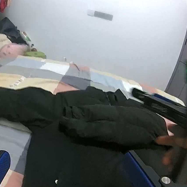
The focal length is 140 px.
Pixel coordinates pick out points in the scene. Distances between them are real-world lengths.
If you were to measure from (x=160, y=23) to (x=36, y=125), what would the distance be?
7.337ft

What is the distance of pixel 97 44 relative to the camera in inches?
77.12

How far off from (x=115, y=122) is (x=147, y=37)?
6.278ft

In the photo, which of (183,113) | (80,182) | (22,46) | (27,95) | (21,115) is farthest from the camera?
(22,46)

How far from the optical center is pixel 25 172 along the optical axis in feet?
0.863

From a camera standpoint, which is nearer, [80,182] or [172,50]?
[80,182]

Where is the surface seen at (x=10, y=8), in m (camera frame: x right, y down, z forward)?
(-1.199, -1.419, 1.550)

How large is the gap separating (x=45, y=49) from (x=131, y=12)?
143.5cm

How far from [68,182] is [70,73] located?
773mm

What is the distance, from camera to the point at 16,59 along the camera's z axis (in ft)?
3.164

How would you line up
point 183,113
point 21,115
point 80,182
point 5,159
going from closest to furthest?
point 5,159 < point 183,113 < point 80,182 < point 21,115

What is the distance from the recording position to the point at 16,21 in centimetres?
167.4

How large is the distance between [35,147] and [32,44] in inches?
75.95

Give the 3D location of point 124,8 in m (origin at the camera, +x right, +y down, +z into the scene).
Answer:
(0.511, -1.253, 1.692)

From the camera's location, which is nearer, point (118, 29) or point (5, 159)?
point (5, 159)

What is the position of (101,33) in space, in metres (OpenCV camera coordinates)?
(0.151, -0.881, 1.880)

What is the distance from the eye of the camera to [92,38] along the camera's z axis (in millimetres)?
1912

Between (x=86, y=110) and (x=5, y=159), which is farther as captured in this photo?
(x=86, y=110)

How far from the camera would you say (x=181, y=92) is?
1.835m

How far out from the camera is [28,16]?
166.4 centimetres

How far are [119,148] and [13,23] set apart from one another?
224.6 cm

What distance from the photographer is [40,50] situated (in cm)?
195.0

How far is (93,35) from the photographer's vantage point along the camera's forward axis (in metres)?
1.893
